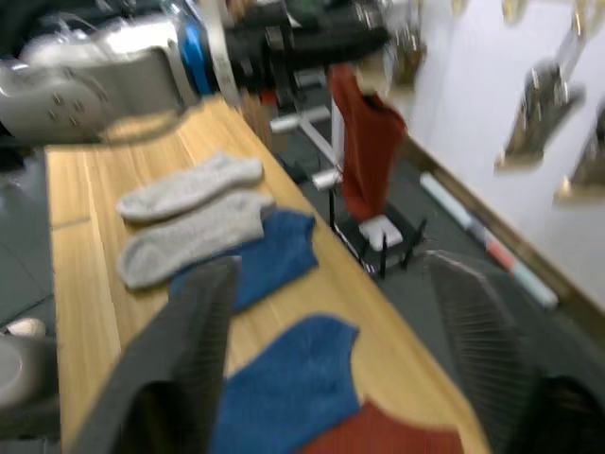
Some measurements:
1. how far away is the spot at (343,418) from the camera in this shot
292 mm
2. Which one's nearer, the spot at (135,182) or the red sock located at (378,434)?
the red sock located at (378,434)
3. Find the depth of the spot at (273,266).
400 mm
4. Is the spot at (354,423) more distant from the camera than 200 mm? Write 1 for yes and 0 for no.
1
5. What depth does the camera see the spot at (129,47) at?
235 mm
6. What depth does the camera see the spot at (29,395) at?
333 mm
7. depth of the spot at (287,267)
397 mm
